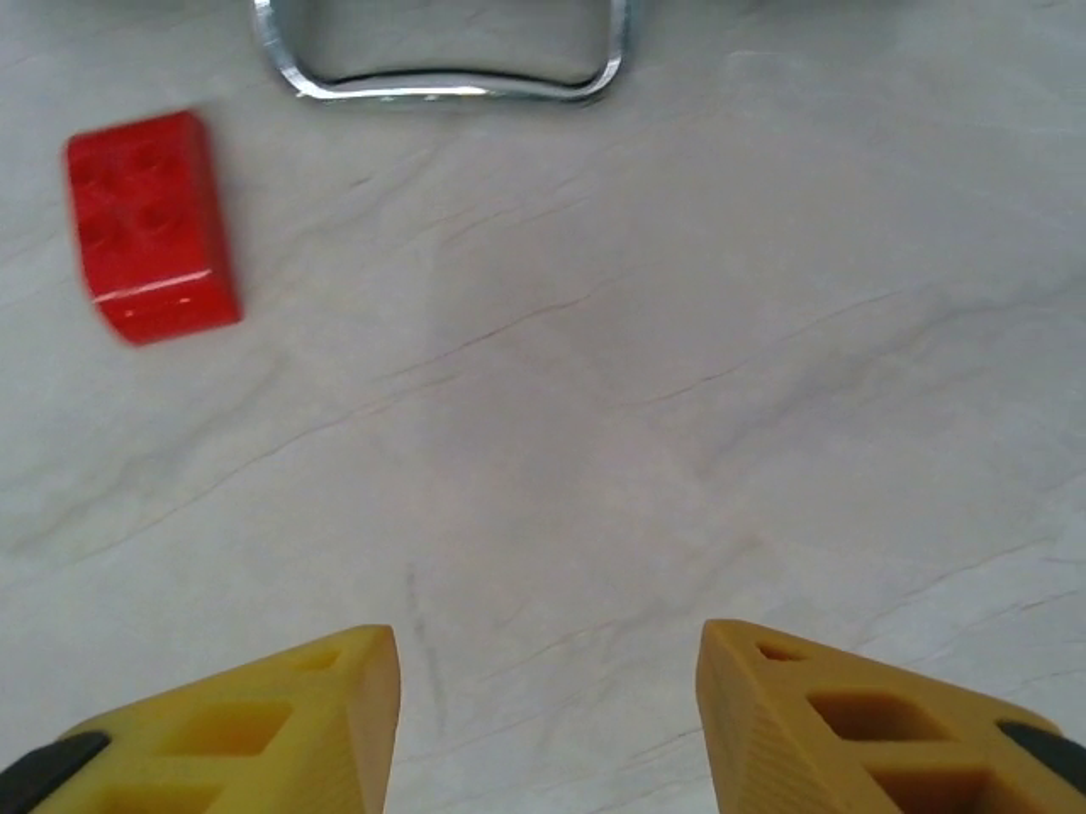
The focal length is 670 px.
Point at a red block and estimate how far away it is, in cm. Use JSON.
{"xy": [141, 177], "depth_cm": 17.1}
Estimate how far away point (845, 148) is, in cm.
19.2
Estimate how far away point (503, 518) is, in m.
0.18
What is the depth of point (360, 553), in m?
0.18
